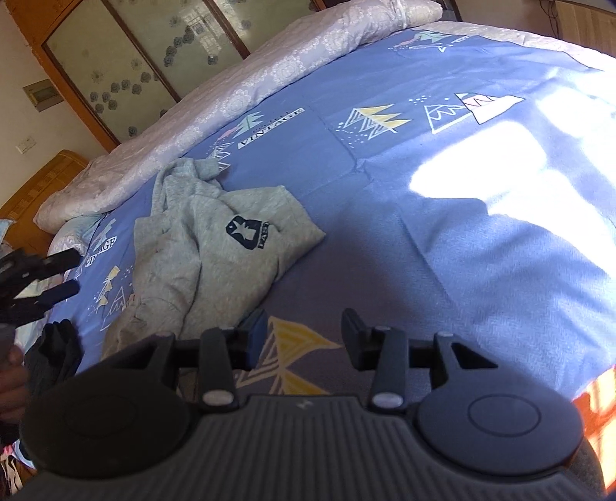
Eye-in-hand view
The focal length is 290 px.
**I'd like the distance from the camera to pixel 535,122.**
24 centimeters

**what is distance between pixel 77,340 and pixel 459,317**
62 centimeters

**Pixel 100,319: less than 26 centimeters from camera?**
no

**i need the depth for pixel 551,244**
16 centimeters

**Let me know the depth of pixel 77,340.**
42 centimeters

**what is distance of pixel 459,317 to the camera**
17 centimeters

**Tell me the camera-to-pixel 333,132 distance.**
44 centimeters

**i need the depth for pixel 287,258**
26 centimeters

